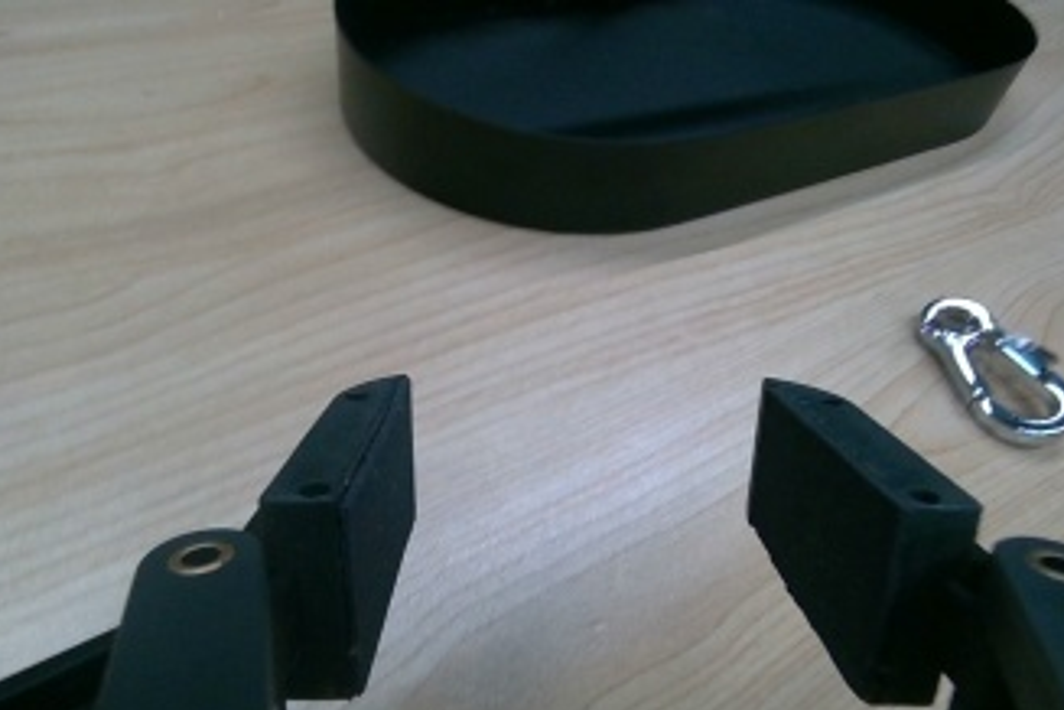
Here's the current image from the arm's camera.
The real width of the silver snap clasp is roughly 2.5 centimetres.
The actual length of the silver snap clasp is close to 4.7 centimetres.
